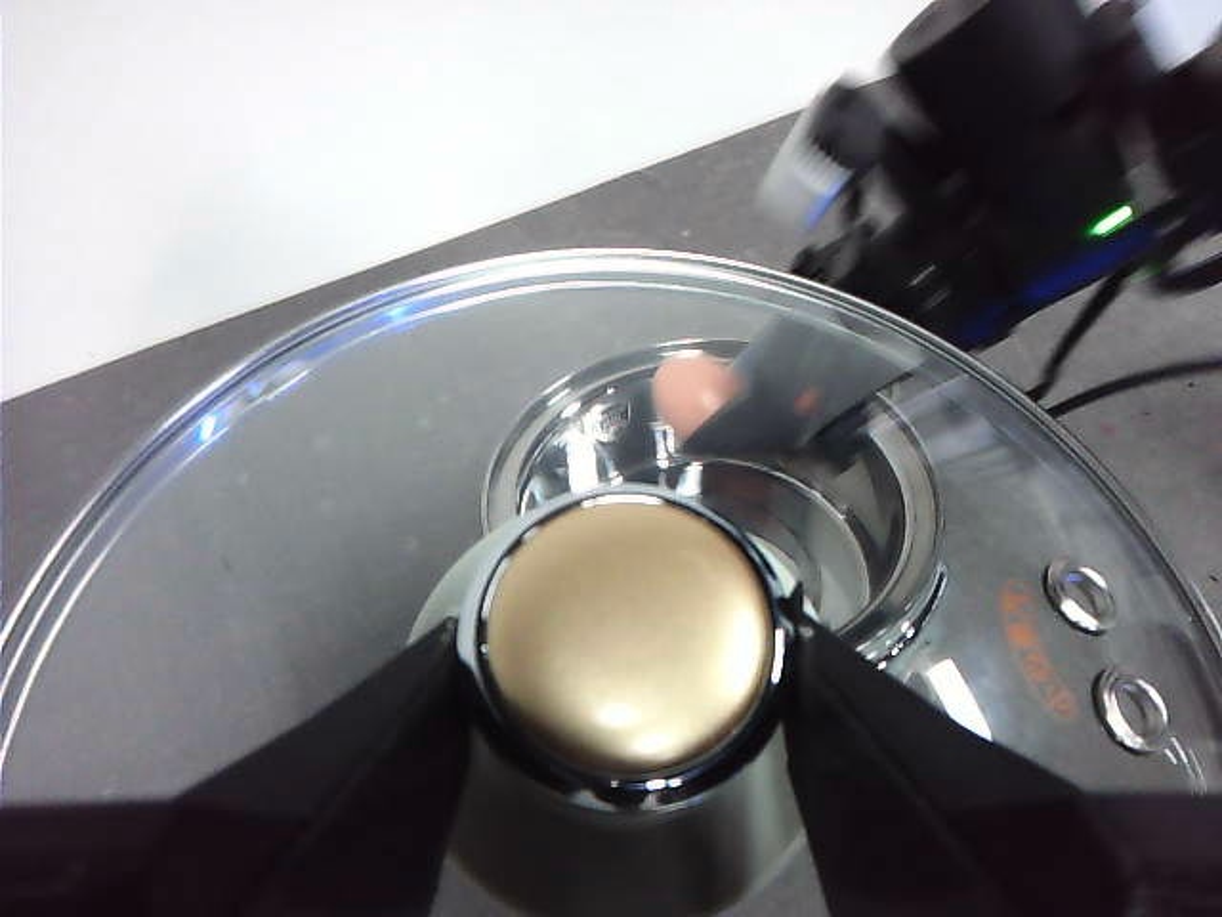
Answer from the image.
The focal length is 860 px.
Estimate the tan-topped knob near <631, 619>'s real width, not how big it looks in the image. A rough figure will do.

3 cm

